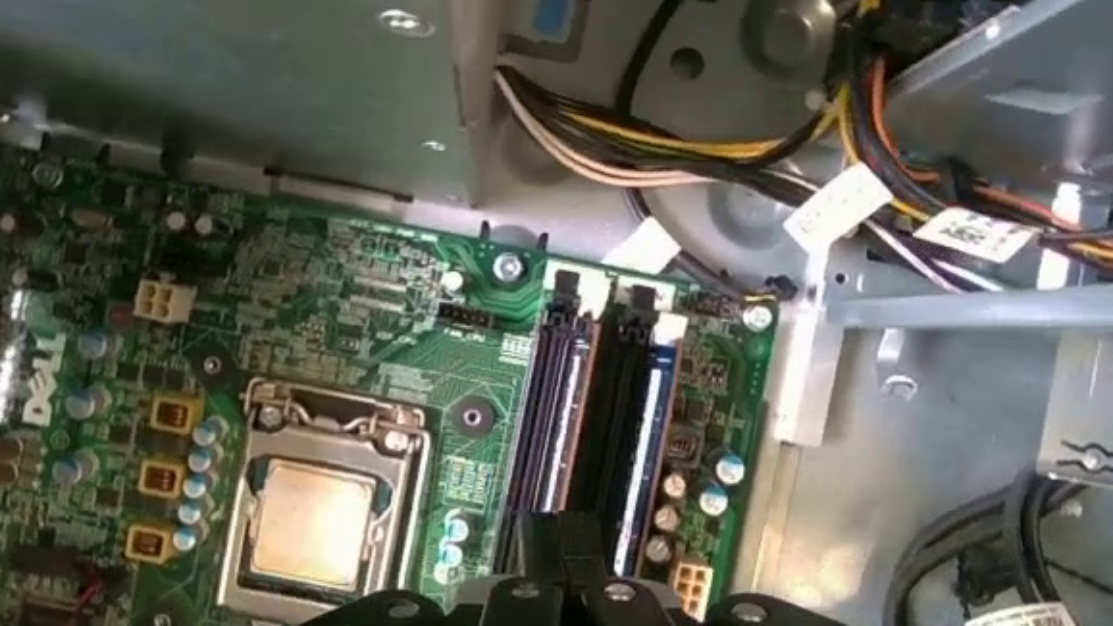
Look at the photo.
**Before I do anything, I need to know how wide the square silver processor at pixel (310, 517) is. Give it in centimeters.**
about 3.2 centimeters

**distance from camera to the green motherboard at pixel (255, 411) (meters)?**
about 0.213 meters

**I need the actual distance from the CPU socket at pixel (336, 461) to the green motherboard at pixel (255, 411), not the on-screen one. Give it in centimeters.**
about 2.7 centimeters

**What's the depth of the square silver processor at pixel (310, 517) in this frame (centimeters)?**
about 21.1 centimeters

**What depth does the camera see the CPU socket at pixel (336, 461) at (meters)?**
about 0.211 meters

